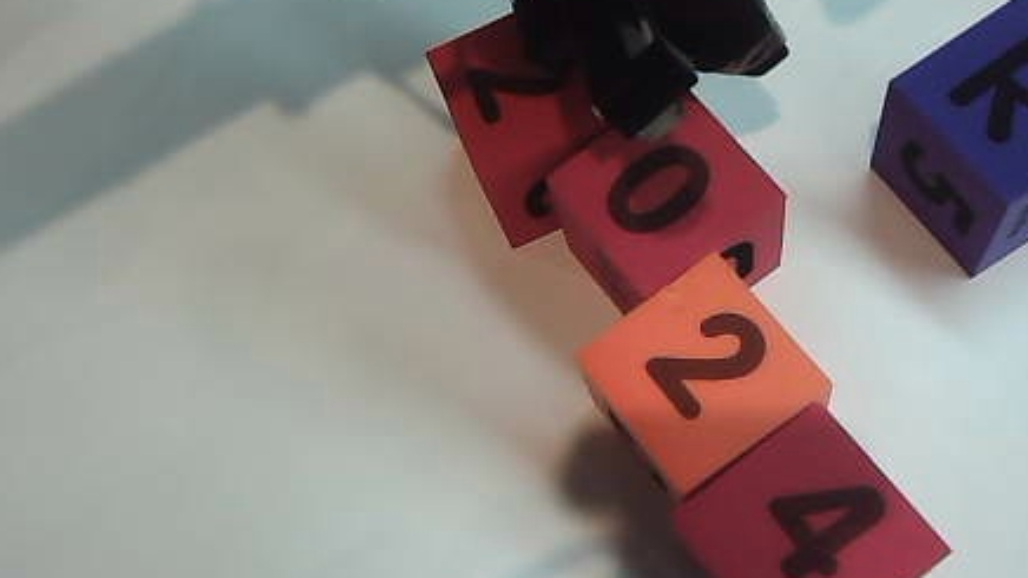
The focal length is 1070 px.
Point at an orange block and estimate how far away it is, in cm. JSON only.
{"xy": [696, 373], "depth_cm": 29.0}
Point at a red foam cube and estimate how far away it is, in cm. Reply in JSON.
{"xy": [802, 531], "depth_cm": 27.4}
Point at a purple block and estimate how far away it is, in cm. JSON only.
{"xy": [1012, 126], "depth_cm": 29.6}
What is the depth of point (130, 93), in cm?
41.9
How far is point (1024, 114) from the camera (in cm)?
29.6
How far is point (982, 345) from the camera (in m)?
0.33
